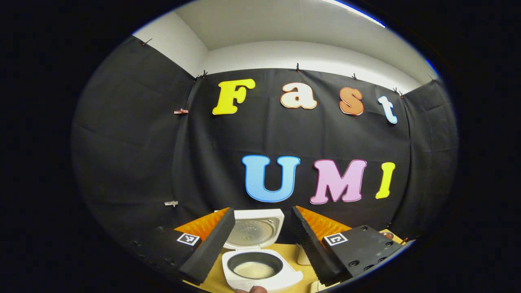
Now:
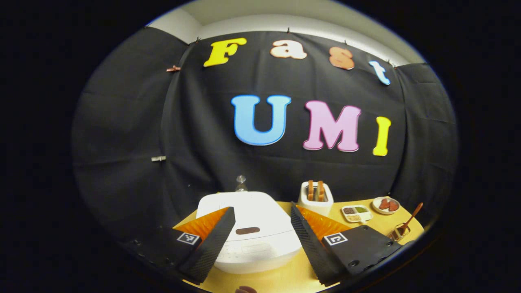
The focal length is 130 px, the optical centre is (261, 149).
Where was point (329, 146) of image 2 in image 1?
[334, 200]
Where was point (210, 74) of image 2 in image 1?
[219, 125]
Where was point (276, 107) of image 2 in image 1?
[286, 169]
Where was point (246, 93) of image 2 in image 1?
[256, 152]
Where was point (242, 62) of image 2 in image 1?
[252, 112]
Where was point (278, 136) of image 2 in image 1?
[287, 195]
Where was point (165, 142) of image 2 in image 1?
[177, 189]
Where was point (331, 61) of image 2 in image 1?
[341, 107]
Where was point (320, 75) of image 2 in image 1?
[330, 128]
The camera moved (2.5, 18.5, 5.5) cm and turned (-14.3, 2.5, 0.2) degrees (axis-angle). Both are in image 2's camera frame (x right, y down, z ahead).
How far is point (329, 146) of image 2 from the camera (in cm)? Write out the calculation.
Match in image 1: (334, 200)
Lens distortion: too large to triangulate
Depth by eye ≈ 64.4 cm
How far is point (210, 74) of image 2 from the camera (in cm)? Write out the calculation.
Match in image 1: (219, 125)
Lens distortion: too large to triangulate
Depth by eye ≈ 67.6 cm
